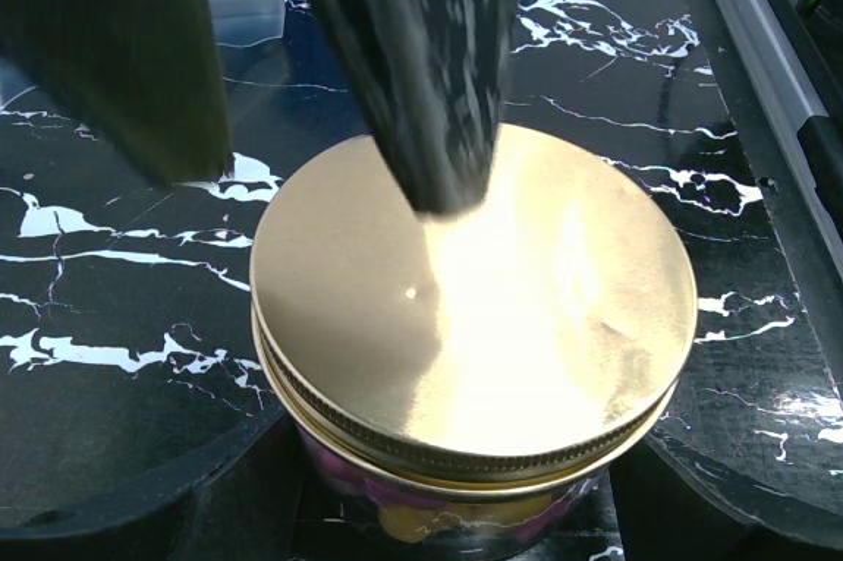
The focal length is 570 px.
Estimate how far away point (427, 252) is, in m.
0.103
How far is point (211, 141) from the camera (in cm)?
8.4
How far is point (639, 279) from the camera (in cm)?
10.4
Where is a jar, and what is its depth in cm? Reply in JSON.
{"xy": [466, 362], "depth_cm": 9.1}
